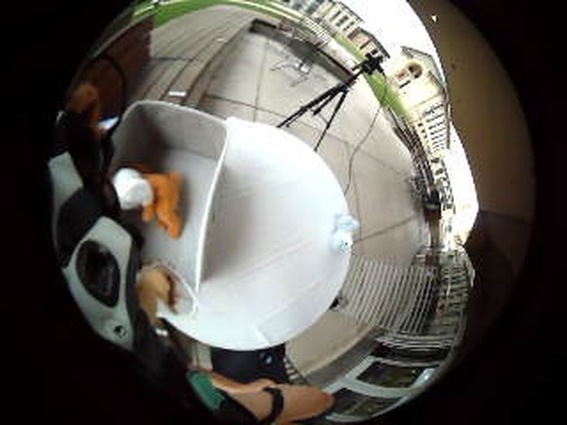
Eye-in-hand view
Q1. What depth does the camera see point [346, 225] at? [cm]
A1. Roughly 49.4 cm.

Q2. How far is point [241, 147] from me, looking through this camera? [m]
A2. 0.411 m from the camera.

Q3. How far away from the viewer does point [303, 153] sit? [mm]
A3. About 520 mm from the camera.

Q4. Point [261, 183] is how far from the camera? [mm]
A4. It's roughly 422 mm from the lens.

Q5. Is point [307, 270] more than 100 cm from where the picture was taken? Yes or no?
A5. No

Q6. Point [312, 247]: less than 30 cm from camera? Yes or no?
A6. No

